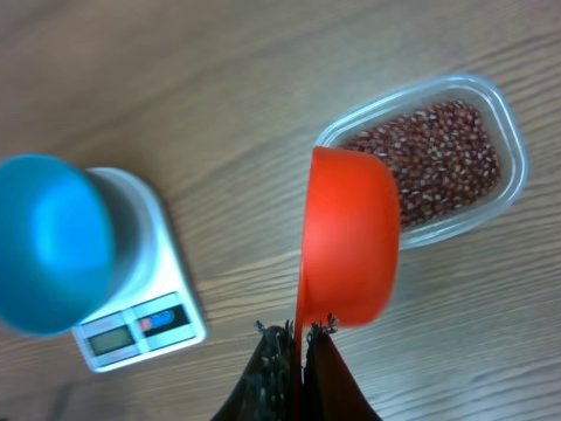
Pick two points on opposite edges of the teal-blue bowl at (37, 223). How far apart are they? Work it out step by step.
Physical size ≈ 16.7 cm
Edge pixels: (39, 156), (39, 335)
Apparent size = 335 - 156 = 179 px
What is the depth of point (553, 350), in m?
0.342
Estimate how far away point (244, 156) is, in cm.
40.3
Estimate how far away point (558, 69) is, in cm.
33.3
